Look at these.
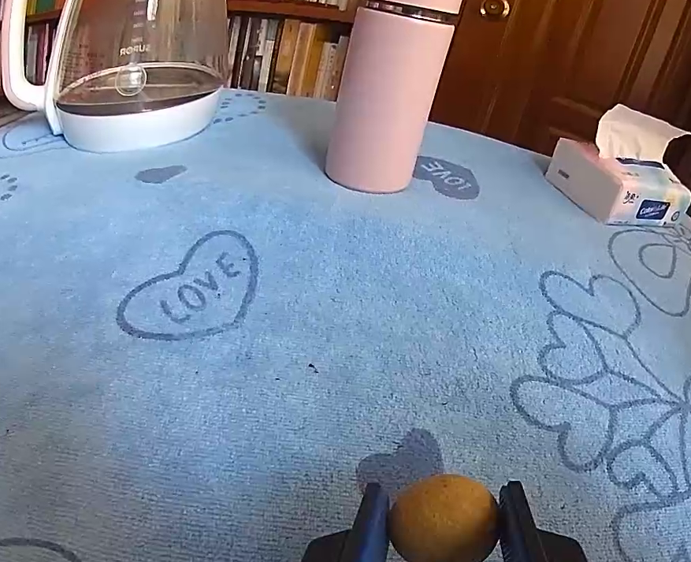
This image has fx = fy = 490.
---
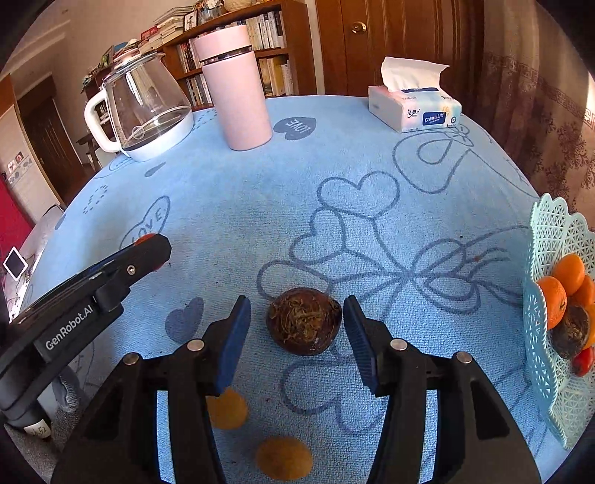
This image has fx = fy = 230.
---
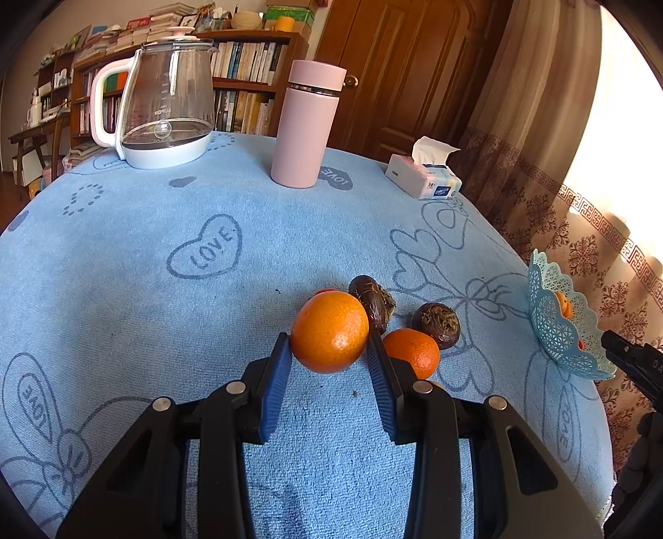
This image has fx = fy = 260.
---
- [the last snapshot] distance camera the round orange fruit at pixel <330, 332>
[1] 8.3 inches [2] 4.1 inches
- [2] 4.1 inches
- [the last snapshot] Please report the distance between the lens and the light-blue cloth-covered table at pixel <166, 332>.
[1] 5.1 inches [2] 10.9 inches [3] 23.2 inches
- [1] 5.1 inches
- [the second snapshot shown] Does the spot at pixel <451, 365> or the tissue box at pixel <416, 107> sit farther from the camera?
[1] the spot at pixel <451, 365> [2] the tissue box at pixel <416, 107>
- [2] the tissue box at pixel <416, 107>
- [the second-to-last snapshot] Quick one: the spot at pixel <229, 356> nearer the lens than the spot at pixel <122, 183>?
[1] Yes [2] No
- [1] Yes
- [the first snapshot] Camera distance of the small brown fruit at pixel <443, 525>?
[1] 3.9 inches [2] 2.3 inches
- [1] 3.9 inches
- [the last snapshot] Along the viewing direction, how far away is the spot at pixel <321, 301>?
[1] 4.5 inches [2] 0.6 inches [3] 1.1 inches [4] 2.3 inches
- [1] 4.5 inches
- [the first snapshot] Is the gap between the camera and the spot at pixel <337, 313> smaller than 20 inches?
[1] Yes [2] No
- [1] Yes
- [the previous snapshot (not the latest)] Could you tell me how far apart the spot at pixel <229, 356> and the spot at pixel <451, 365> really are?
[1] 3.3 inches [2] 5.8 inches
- [1] 3.3 inches
